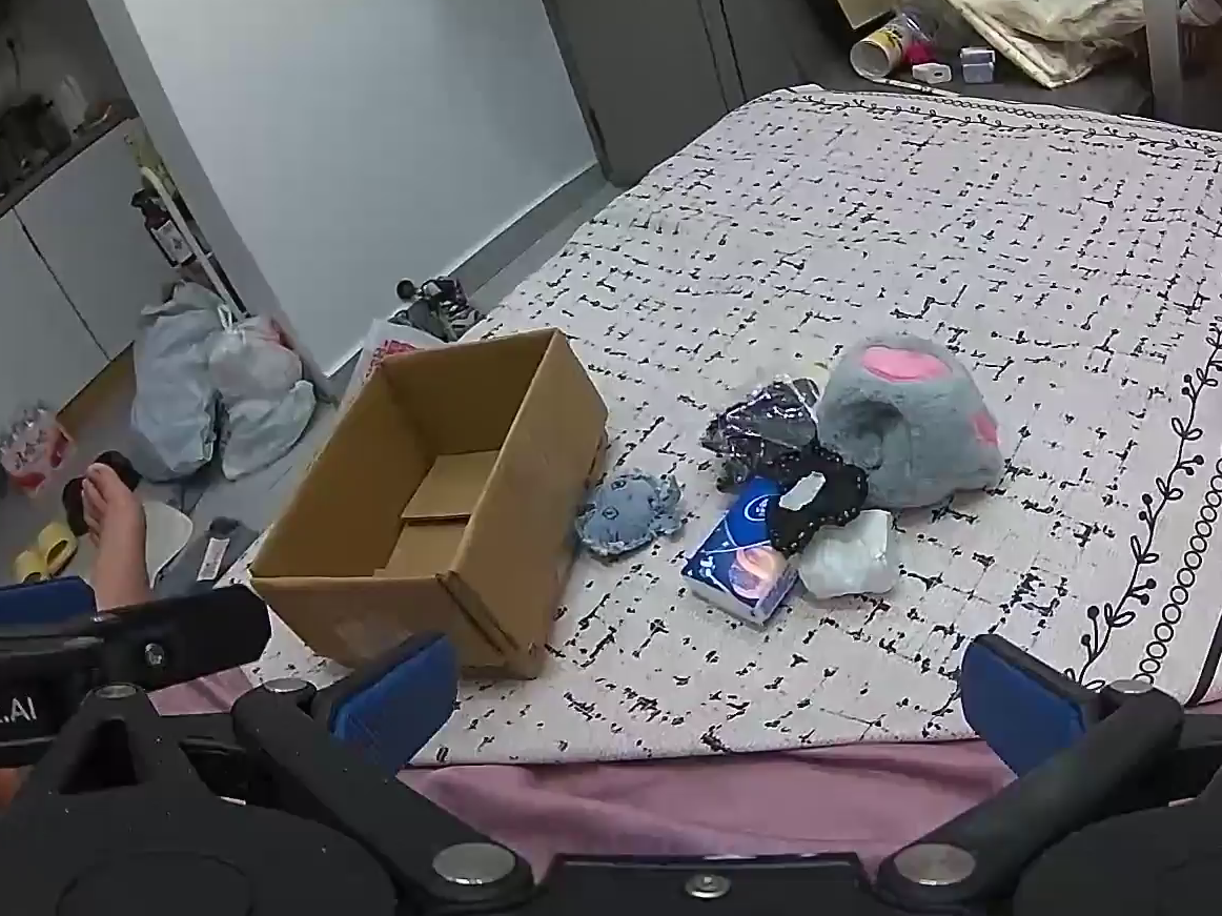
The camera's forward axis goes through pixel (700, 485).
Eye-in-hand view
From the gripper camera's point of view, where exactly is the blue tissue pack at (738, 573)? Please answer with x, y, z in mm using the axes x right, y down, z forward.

(16, 63, 387)

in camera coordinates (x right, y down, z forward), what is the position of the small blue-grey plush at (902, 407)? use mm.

(94, -19, 371)

